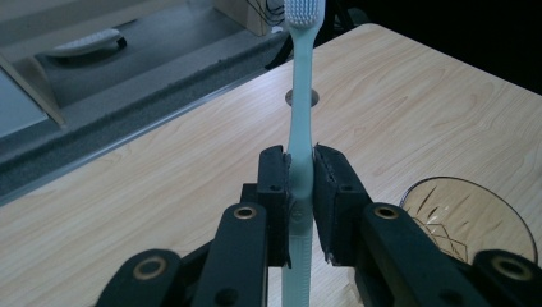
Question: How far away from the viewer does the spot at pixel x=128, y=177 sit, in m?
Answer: 0.337 m

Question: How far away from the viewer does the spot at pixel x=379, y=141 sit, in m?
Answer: 0.346 m

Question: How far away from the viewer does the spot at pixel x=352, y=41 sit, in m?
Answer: 0.493 m

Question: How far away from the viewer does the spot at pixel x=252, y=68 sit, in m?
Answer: 1.536 m

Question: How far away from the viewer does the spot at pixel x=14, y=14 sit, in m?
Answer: 1.002 m

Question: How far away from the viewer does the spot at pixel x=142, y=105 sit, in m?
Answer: 1.390 m

